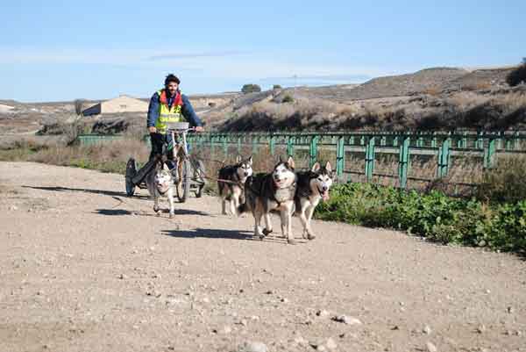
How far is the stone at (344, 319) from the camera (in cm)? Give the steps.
Edge pixels: (331, 317), (361, 323)
Actual size ≈ 24.1 cm
Size in pixels = √((361 - 331)² + (323 - 317)²) = 31 px
Focal length ≈ 640 px
Distance = focal length × actual size / size in pixels = 640 × 24.1 / 31 = 497.5 cm
